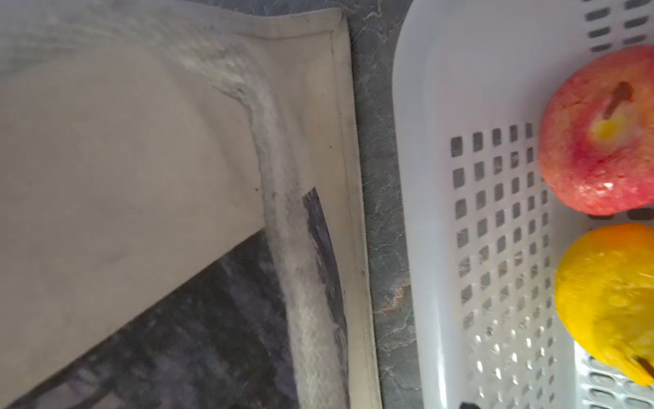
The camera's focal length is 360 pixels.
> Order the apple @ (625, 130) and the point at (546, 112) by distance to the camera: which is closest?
the apple @ (625, 130)
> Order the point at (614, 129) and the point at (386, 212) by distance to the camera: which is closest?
the point at (614, 129)
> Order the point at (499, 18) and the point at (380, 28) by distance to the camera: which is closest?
the point at (499, 18)
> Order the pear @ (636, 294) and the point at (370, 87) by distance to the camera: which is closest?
the pear @ (636, 294)
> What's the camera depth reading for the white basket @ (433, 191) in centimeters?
11.9 cm
